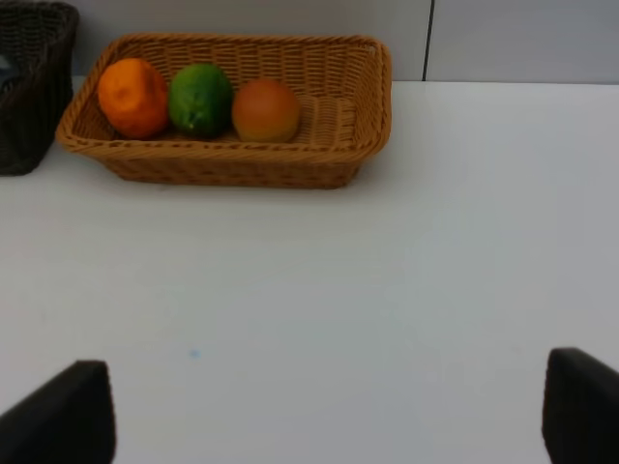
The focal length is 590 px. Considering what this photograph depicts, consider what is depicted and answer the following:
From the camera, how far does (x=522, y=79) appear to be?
646mm

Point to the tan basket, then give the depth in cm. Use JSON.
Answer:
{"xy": [241, 163], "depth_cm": 51.2}

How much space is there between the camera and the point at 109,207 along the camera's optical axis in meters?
0.543

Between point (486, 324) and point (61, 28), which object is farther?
point (61, 28)

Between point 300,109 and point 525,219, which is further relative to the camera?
point 300,109

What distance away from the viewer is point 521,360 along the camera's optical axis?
0.425m

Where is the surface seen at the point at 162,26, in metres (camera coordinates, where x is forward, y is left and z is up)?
(0.629, 0.157, 0.219)

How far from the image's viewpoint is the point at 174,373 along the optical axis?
16.83 inches

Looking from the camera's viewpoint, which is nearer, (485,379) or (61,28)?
(485,379)

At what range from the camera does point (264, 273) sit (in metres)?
0.486

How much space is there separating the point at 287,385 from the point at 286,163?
0.183m

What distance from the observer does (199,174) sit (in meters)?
0.537

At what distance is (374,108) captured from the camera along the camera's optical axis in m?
0.537

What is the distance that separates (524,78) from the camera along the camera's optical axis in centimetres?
64.5

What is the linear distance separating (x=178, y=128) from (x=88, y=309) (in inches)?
7.86

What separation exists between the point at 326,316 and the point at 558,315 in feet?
0.575

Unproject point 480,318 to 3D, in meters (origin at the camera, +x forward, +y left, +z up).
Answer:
(0.449, -0.128, -0.065)

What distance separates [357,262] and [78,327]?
0.225 meters
